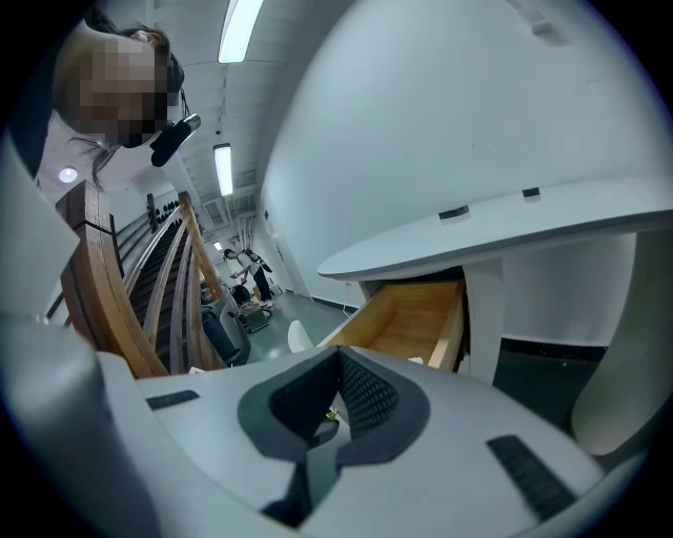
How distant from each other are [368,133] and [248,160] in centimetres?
240.1

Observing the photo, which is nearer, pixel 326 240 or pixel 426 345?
pixel 426 345

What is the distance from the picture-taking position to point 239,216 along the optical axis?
3.338m

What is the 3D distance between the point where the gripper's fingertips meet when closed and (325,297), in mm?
2142

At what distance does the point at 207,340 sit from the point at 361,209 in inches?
64.65

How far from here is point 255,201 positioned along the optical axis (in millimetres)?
3164

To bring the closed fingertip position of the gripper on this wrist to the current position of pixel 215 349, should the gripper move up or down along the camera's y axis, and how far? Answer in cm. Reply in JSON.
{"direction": "down", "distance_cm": 68.0}

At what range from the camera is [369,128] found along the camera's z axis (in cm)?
69.2

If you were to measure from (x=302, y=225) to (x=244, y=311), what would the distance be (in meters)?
1.592

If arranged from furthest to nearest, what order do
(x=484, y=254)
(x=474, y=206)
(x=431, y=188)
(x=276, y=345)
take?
(x=276, y=345) > (x=431, y=188) > (x=474, y=206) > (x=484, y=254)

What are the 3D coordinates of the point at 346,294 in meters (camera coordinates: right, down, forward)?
(0.086, 0.284, 1.677)

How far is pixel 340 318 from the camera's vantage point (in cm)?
176.5

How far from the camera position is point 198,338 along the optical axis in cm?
89.9

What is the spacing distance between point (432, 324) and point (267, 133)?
2.529 meters

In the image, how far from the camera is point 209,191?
232.3 centimetres

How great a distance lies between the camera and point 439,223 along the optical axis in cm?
36.3

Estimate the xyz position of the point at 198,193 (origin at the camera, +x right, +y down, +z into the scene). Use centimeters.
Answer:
(-259.0, -138.0, 217.4)

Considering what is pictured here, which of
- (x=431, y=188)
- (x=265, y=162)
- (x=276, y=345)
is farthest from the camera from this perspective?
(x=265, y=162)

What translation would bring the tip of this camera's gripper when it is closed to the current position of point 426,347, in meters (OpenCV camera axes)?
(0.208, 0.128, 0.205)

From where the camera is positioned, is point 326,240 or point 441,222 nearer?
point 441,222

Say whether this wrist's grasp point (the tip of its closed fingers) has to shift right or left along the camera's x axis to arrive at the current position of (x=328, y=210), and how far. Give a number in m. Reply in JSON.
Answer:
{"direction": "left", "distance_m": 0.079}

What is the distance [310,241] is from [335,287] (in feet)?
2.041

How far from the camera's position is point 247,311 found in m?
2.186

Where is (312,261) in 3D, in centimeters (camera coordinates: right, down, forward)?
(-33.2, -9.5, 201.3)

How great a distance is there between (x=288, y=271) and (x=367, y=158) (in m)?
2.735

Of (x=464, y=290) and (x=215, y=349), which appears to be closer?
(x=464, y=290)

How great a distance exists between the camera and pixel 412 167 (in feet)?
2.103
